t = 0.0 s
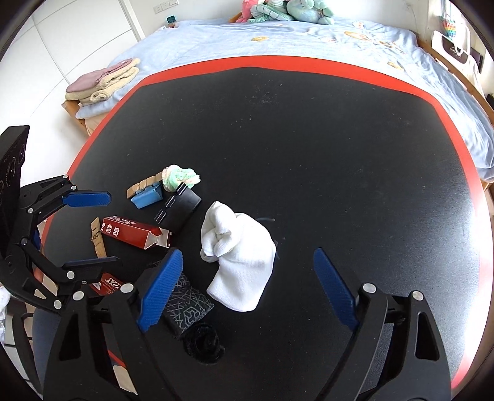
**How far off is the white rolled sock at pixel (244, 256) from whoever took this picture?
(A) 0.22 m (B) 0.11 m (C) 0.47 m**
B

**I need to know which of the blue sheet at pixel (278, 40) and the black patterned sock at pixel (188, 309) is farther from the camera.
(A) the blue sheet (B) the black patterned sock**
A

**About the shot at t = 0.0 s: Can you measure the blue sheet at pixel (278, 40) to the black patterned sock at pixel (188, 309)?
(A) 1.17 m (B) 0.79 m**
B

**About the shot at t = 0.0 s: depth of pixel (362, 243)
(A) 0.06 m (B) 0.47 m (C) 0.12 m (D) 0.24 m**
C

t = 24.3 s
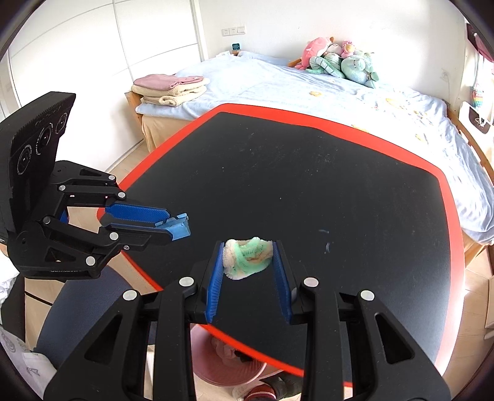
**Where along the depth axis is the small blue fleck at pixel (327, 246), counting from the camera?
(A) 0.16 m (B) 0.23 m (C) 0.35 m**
B

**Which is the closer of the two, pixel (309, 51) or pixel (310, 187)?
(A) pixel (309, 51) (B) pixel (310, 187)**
B

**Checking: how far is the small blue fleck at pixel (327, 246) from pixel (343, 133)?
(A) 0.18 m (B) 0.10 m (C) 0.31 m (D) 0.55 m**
C

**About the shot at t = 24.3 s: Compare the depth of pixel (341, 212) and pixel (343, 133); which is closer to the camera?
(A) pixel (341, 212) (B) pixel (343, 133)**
A

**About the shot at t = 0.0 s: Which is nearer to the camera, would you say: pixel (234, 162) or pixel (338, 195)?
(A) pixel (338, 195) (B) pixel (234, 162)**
A

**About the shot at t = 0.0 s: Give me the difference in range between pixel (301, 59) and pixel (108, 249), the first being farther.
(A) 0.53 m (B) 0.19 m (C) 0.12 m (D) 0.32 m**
C

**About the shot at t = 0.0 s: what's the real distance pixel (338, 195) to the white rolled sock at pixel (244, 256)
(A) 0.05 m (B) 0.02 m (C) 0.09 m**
C

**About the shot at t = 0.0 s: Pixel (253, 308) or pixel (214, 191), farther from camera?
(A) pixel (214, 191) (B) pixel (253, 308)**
A

